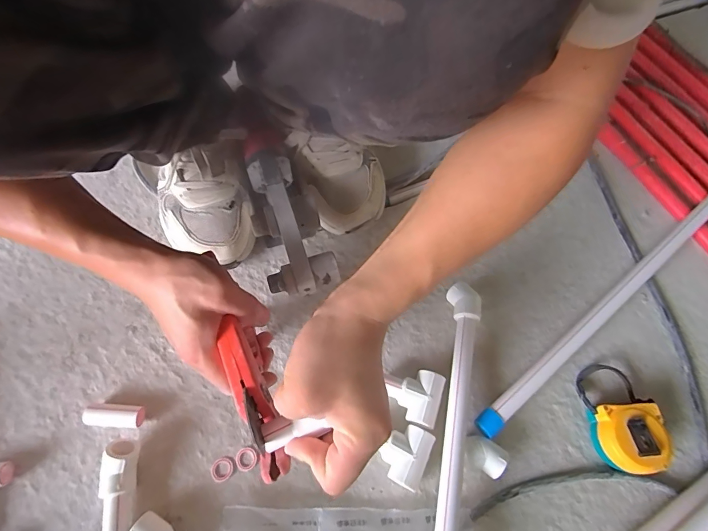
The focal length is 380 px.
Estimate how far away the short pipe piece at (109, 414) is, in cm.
38.6
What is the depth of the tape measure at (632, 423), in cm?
39.5
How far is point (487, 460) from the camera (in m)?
0.364
